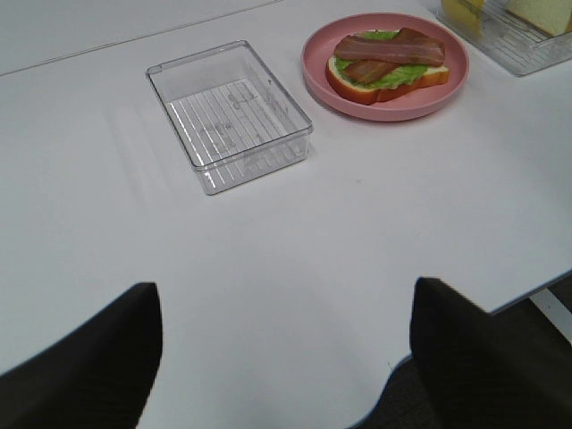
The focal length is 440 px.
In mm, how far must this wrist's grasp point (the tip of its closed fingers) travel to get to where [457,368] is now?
45

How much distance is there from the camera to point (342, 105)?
52.7 centimetres

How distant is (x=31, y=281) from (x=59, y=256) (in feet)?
0.100

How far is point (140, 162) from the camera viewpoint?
50.2 cm

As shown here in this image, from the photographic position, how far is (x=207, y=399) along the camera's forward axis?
33.6 centimetres

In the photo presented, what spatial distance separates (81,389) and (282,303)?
31.6cm

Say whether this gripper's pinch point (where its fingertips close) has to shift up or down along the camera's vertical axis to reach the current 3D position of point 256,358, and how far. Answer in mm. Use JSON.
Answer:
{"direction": "down", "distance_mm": 99}

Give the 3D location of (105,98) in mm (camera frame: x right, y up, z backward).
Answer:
(-234, 125, -579)

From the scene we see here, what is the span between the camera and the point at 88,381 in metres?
0.079

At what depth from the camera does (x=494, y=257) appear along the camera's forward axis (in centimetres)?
40.6

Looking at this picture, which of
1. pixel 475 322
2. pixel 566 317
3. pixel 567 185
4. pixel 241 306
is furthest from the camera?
pixel 566 317

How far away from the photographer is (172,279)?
40.4 centimetres

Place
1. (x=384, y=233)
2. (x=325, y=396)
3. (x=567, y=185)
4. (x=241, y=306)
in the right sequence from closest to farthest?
1. (x=325, y=396)
2. (x=241, y=306)
3. (x=384, y=233)
4. (x=567, y=185)

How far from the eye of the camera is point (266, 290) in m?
0.393

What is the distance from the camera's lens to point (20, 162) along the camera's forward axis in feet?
1.665

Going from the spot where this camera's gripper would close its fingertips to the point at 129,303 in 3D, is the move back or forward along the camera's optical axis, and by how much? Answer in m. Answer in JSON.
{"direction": "back", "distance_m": 0.019}

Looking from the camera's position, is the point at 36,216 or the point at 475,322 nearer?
the point at 475,322

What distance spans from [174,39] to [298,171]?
0.326 m

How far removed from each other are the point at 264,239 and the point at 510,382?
1.176ft

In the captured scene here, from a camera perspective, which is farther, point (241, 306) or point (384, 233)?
point (384, 233)

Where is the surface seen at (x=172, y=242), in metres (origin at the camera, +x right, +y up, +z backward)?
(-0.108, -0.046, -0.430)

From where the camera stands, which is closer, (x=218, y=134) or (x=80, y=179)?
(x=80, y=179)

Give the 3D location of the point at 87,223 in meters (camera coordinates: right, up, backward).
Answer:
(-0.199, -0.029, -0.448)

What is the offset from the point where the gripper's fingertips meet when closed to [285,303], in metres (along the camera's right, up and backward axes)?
(0.001, -0.063, -0.264)

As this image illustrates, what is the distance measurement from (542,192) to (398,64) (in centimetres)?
22.3

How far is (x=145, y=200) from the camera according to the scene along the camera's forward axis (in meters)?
0.465

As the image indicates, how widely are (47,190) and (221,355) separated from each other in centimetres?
27.3
